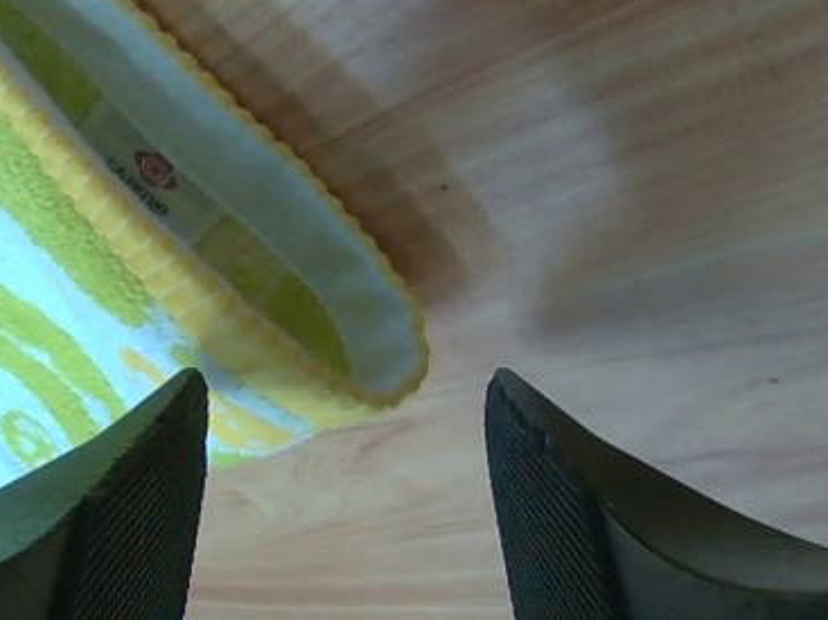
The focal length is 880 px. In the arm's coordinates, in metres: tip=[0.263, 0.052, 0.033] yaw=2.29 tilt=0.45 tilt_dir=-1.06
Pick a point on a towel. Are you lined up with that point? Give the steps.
Towel: at (34, 219)
Spot straight below the gripper: (355, 383)
Gap right in the image ~ -0.061 m
Gap up in the image ~ 0.017 m
Image right, in the arm's axes = (cos(yaw), sin(yaw)) = (cos(2.29), sin(2.29)) = (-0.659, 0.752)
Image up, in the arm's axes = (-sin(yaw), cos(yaw)) = (-0.752, -0.659)
Move = gap right * image right + gap up * image up = -0.061 * (-0.659, 0.752) + 0.017 * (-0.752, -0.659) = (0.027, -0.057) m
Target = tip + move = (0.263, 0.052) + (0.027, -0.057) = (0.290, -0.005) m
Distance to move = sqrt(0.027**2 + (-0.057)**2) = 0.063 m
Lined up (within 0.02 m)? 0.063 >= 0.02, so no
